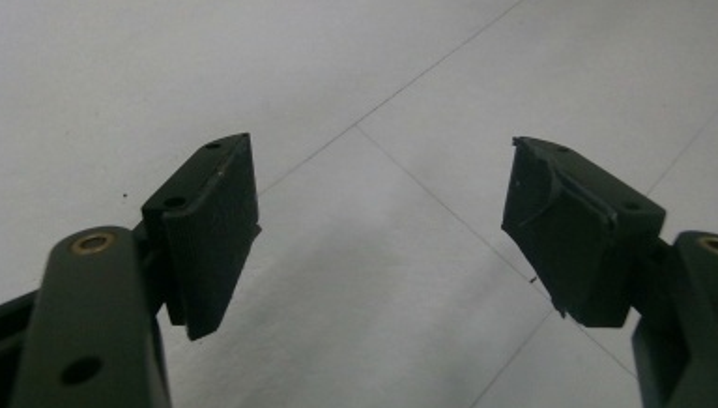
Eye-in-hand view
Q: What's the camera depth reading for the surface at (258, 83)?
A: 163 mm.
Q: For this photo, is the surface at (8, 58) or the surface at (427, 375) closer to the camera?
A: The surface at (427, 375).
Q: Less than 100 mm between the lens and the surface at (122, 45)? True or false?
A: False.
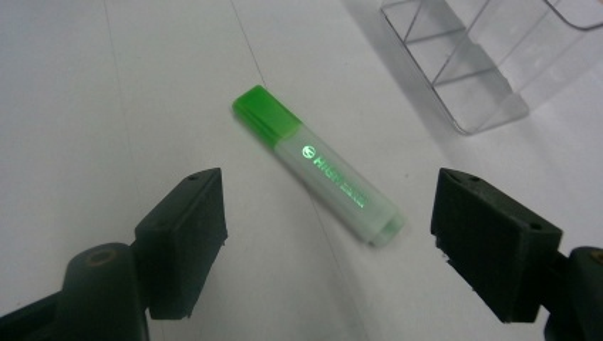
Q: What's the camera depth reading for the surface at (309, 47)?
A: 224 mm.
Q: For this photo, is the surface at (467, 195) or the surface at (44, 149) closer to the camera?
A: The surface at (467, 195).
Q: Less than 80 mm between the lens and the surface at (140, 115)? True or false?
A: False.
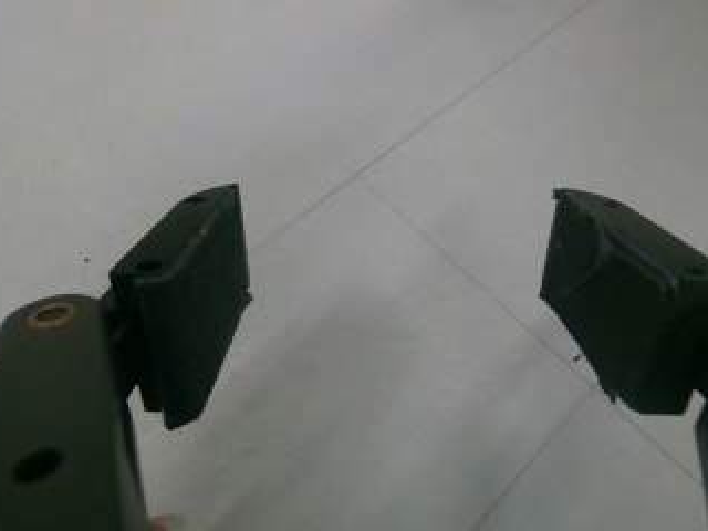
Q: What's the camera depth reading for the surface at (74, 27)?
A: 186 mm.
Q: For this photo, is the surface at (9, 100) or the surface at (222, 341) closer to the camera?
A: The surface at (222, 341).
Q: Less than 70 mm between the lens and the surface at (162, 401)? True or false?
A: False.
